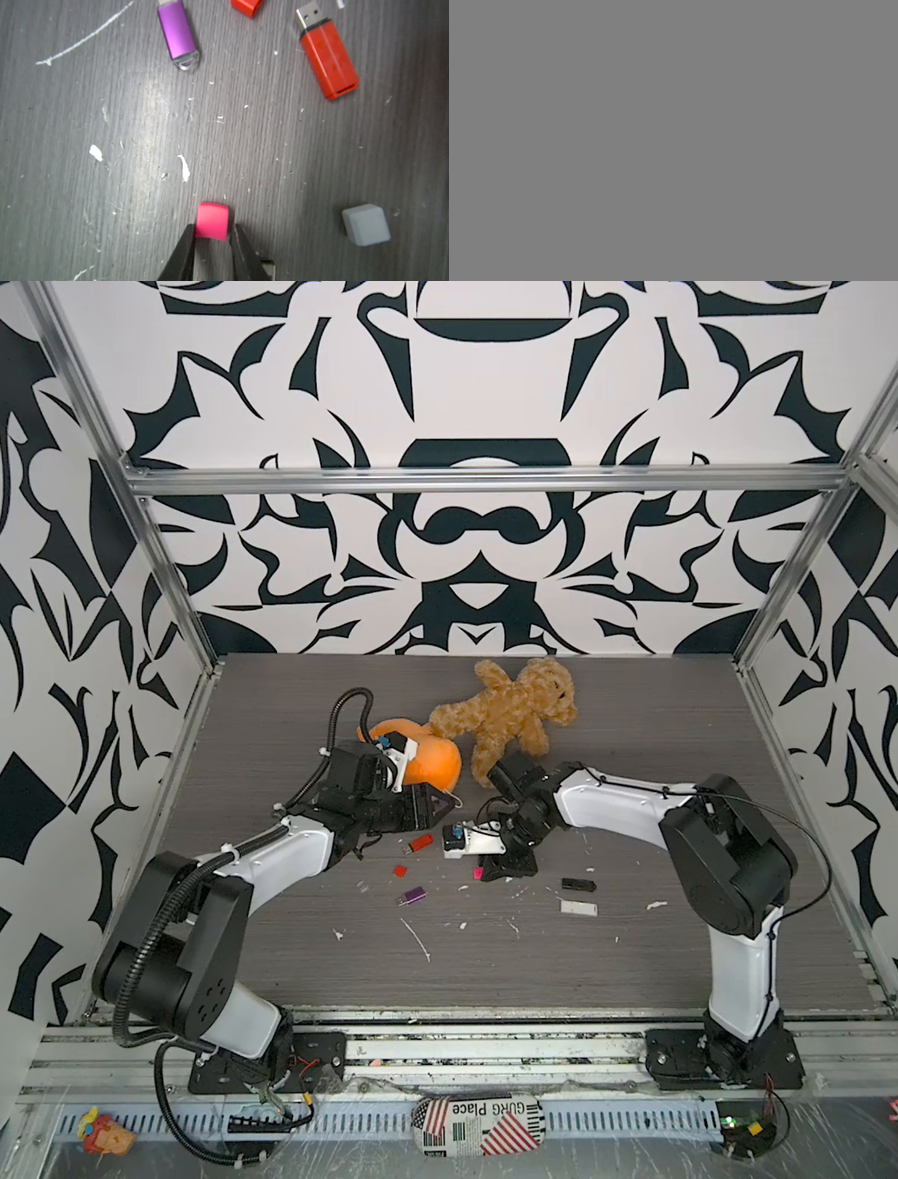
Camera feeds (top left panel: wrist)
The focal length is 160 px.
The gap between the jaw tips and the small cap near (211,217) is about 13 millimetres.
